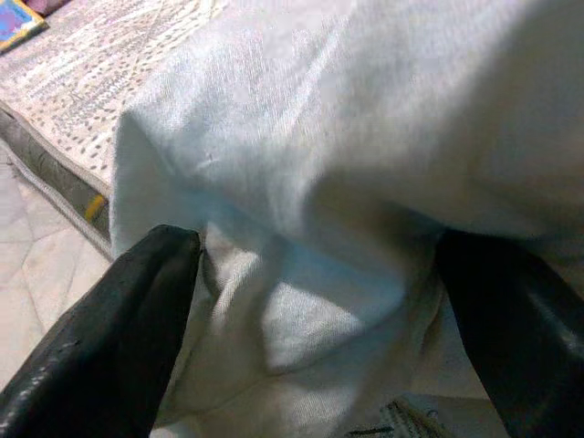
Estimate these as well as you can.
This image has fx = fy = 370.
Question: Range to the pillow fabric at (318, 138), in inches?
Answer: 2.4

Question: Range to pixel (511, 139), in inches?
Answer: 2.3

Question: Range to pixel (288, 342), in inches?
Answer: 3.5

Question: Range to pixel (211, 411), in inches?
Answer: 3.7

Question: Range to pixel (378, 192), in inches?
Answer: 2.5

Question: Range to pixel (416, 221), in inches?
Answer: 3.0

Question: From the camera, how far is pixel (210, 174), in inches?
Answer: 3.1

Question: i need the depth for pixel (152, 417)
I need it in inches.
Answer: 2.8

